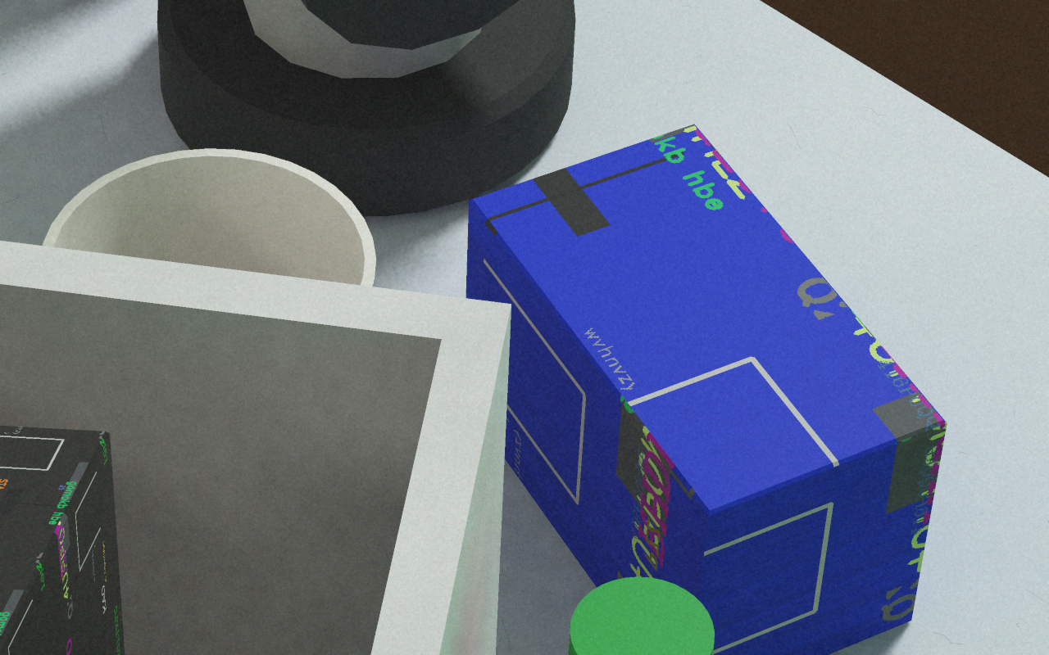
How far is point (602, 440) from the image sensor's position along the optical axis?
87.4 cm

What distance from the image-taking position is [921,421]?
0.85m

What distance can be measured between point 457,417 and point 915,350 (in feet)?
0.95

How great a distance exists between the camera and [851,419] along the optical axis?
0.85m

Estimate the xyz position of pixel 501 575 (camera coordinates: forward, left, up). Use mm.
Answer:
(915, 6, -67)

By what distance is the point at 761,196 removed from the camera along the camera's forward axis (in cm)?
102.6

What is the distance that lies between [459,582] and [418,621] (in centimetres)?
2.3

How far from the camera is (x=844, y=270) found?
1004 mm

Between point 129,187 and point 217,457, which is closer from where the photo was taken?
point 217,457

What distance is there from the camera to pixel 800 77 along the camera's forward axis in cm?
106.6

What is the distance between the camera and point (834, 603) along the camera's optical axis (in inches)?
34.76

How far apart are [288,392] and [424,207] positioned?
0.26 m

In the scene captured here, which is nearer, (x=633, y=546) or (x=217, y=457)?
(x=217, y=457)

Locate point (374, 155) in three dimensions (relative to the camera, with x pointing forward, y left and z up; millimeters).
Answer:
(991, 44, 51)

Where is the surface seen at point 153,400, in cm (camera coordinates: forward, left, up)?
(76.6, 8.4, -1.7)

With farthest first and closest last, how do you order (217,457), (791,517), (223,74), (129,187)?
(223,74) → (129,187) → (791,517) → (217,457)

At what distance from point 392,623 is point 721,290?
0.23 m

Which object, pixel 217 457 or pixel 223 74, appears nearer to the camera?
pixel 217 457

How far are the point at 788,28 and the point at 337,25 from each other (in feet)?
0.61

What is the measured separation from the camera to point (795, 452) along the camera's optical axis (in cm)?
84.3

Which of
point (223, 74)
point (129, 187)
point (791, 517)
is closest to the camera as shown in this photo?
point (791, 517)

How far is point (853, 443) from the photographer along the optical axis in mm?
845

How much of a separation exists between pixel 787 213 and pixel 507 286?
15.0cm
